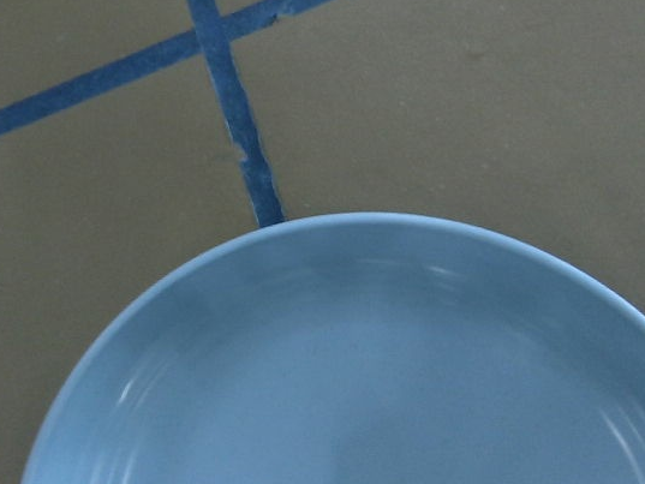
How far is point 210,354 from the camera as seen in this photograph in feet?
0.554

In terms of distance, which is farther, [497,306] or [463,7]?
[463,7]

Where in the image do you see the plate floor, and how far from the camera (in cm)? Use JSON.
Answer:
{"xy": [347, 351], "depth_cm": 16.7}

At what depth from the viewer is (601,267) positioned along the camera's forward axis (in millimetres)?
163

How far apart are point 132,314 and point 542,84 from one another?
141 millimetres

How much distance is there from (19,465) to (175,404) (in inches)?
2.50

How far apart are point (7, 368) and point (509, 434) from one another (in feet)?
0.538

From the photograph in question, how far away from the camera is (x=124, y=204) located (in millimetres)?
189

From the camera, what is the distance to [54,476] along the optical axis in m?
0.158

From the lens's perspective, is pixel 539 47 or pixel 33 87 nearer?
pixel 539 47

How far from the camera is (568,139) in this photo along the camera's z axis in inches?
6.68

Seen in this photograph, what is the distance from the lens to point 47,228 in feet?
0.631

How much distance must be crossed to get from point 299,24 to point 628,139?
11.0cm

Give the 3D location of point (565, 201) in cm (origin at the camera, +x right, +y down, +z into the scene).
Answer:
(7.3, -1.2, 16.8)

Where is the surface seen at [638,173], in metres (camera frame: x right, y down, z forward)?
(0.093, -0.020, 0.165)

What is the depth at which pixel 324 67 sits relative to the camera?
0.604 ft

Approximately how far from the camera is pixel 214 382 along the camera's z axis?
0.170 meters
